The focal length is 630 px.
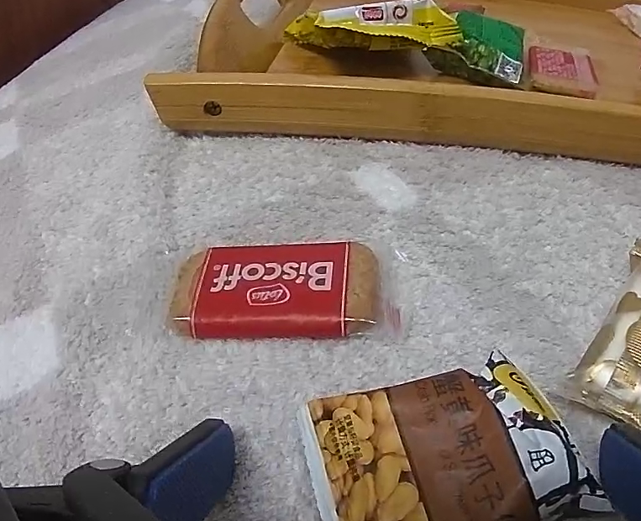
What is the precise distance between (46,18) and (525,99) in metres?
0.442

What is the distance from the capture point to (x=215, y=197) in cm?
24.3

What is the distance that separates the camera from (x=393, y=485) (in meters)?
0.135

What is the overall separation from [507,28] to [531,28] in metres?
0.095

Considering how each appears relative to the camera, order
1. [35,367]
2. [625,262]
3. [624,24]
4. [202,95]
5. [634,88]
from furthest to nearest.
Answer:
[624,24], [634,88], [202,95], [625,262], [35,367]

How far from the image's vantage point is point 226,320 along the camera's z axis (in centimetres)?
18.6

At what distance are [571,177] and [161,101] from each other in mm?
180

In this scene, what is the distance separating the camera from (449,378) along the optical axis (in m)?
0.156

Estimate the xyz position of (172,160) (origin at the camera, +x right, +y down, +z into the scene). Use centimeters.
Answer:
(-6.5, -4.3, 26.6)

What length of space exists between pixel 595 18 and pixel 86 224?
37.8 cm

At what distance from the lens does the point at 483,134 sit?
10.05 inches

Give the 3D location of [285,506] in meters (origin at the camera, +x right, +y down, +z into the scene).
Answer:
(-0.010, 0.061, 0.150)

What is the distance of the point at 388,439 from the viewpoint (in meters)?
0.142

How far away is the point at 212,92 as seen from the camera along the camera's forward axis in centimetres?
26.0

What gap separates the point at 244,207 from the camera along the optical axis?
23.6 centimetres

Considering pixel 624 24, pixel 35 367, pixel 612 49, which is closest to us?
pixel 35 367

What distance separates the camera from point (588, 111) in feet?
0.785

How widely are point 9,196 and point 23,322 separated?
0.293 feet

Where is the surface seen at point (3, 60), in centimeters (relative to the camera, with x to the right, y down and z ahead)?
(-26.5, -16.1, 45.0)

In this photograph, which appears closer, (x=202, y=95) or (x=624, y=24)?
(x=202, y=95)

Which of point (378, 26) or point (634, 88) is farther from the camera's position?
point (634, 88)

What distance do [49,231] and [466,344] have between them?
0.552 feet

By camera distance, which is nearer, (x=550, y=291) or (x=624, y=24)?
(x=550, y=291)
